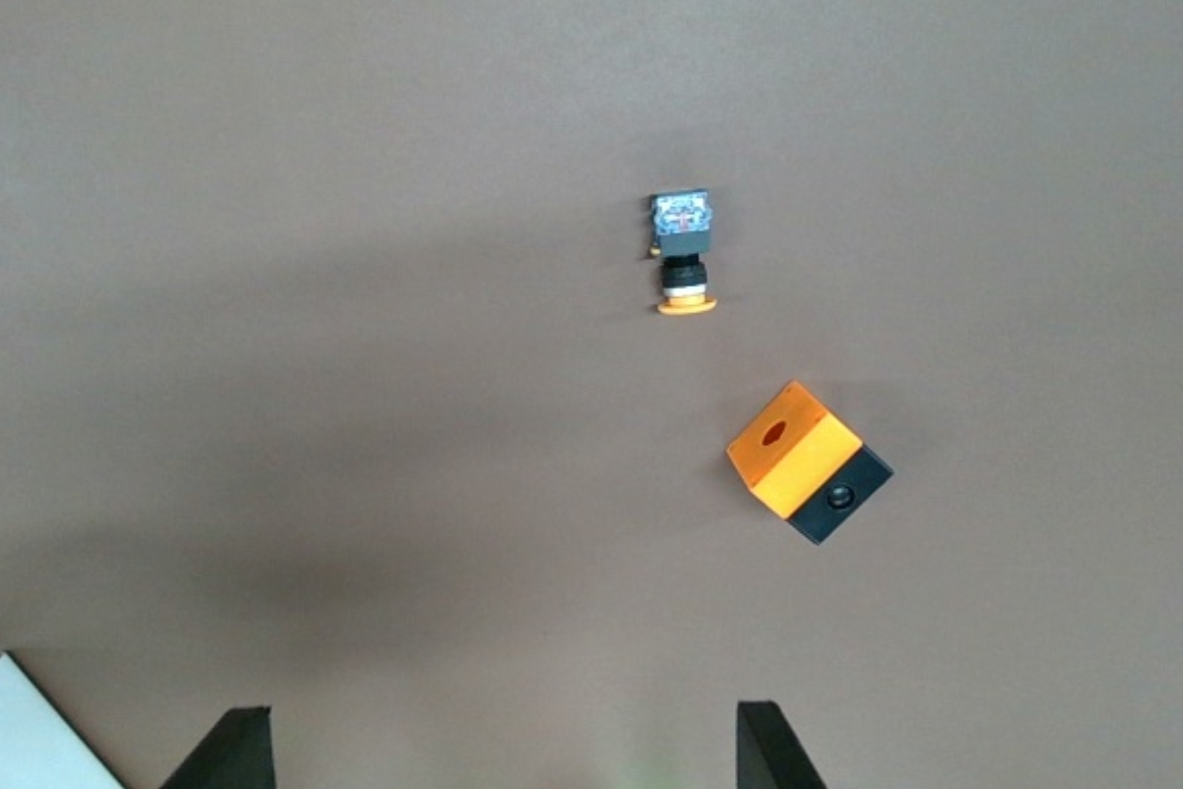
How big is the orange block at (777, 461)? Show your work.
Real size ≈ 7.2 cm
Opposite edges: (749, 490), (829, 411)
Apparent size = √((829 - 749)² + (490 - 411)²) = 112 px
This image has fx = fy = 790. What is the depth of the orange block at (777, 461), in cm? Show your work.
Depth = focal length × real size / apparent size = 790 × 7.2 / 112 = 50.8 cm
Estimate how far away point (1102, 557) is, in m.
0.630
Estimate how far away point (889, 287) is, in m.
0.549
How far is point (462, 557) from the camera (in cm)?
61.3
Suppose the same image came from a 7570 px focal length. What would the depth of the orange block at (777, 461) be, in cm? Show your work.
Depth = focal length × real size / apparent size = 7570 × 7.2 / 112 = 486.6 cm
